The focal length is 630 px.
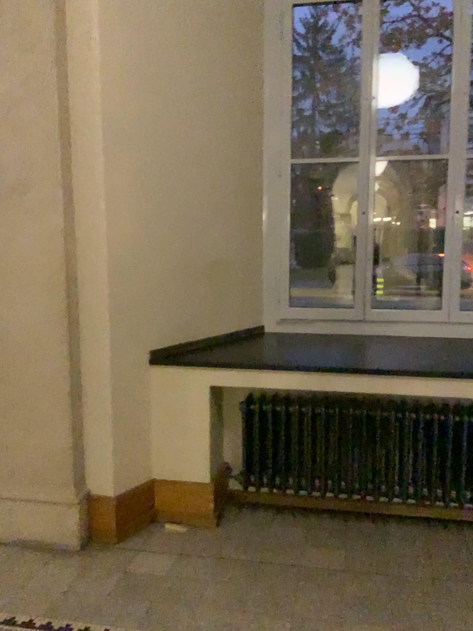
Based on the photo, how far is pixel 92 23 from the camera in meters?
2.93

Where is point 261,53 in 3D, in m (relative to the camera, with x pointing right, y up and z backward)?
(0.16, 1.67, -4.03)

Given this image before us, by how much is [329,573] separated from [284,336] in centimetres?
165

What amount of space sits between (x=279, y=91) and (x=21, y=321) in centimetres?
218

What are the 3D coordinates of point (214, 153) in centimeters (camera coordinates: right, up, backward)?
(-13, 96, -373)

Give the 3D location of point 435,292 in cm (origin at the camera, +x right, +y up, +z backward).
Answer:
(127, 15, -404)

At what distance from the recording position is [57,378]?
3.09 metres

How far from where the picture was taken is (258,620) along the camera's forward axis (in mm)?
2527

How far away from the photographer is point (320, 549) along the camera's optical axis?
310 cm

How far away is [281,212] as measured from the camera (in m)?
4.12

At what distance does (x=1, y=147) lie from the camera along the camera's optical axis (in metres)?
2.98

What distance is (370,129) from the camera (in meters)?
3.99

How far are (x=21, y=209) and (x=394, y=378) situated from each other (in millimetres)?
1987

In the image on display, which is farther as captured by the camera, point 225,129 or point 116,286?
point 225,129

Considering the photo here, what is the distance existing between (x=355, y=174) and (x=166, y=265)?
1438 mm

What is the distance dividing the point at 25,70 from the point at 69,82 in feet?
0.66

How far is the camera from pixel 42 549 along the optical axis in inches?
123

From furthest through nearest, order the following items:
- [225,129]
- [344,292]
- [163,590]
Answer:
[344,292] > [225,129] > [163,590]

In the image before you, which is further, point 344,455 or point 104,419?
point 344,455

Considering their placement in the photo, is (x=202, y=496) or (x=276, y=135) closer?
(x=202, y=496)

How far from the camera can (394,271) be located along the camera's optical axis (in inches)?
161

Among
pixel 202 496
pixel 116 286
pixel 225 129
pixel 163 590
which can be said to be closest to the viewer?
pixel 163 590

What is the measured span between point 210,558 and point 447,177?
2621mm
